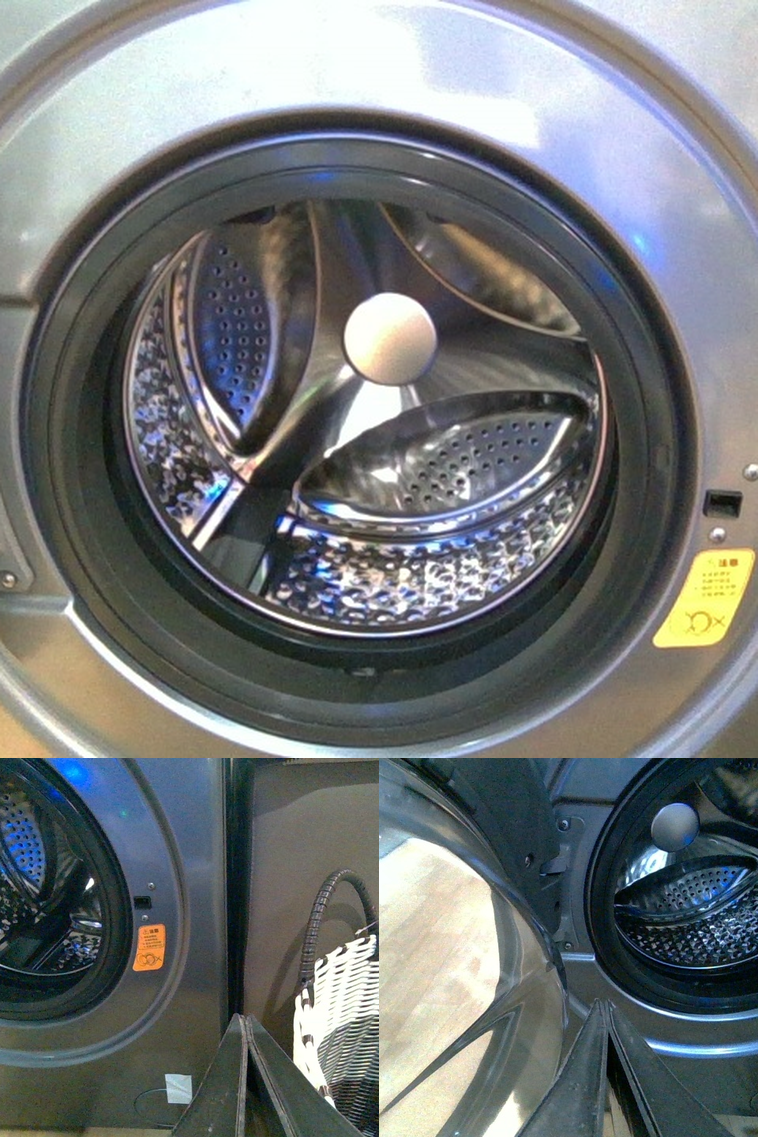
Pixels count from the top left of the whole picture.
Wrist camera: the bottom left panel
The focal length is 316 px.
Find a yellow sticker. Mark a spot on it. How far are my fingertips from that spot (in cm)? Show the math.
Where the fingertips would meet: pixel (234, 1021), depth ~ 10.0 cm
Yellow sticker: pixel (150, 948), depth ~ 35.7 cm
Ahead = object depth - fingertip depth = 35.7 - 10.0 = 25.7 cm
Right of the fingertips ~ -7.5 cm
Down from the fingertips ~ -2.5 cm
Straight-line distance = sqrt(ahead**2 + right**2 + down**2) = sqrt(25.7**2 + (-7.5)**2 + (-2.5)**2) = 26.9 cm
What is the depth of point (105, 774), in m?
0.268
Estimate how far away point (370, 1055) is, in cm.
43.5
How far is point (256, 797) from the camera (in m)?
0.293
